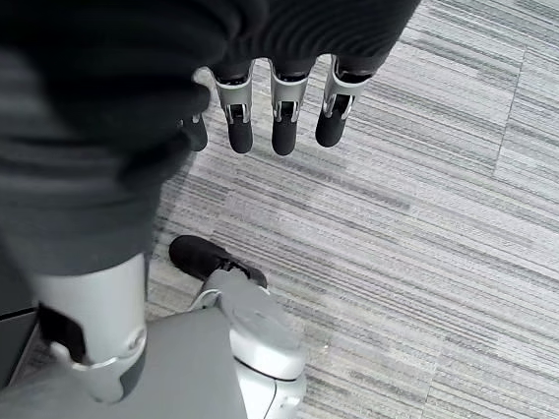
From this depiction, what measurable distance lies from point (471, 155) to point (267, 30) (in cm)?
70.9

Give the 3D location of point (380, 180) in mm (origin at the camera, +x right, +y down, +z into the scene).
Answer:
(199, -57, 638)

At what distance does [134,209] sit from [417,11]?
82.9cm

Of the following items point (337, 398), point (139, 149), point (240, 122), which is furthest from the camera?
point (337, 398)

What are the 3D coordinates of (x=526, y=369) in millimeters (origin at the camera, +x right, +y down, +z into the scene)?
(466, 304, 615)

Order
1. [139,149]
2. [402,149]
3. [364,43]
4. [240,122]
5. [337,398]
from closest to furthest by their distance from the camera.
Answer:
[139,149]
[364,43]
[240,122]
[337,398]
[402,149]

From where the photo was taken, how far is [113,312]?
0.249ft

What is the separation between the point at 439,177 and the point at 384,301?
0.27 m

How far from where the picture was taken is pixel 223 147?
61.9 centimetres

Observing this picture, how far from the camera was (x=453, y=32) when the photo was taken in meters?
0.70

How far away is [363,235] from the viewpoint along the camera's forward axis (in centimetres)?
61.8

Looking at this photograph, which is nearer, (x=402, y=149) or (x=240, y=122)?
(x=240, y=122)

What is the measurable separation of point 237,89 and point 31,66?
0.363ft

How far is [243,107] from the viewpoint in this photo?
16.2 cm

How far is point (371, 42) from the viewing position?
8.8cm

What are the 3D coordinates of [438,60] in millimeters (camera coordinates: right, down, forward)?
(329, -310, 690)

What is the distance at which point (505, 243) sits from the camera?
647 millimetres

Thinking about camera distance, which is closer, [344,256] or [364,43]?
[364,43]

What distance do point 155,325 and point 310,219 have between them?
418 mm

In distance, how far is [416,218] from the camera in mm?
634

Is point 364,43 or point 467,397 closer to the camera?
point 364,43

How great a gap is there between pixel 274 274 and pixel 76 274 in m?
0.54

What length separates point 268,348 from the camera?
0.891 feet
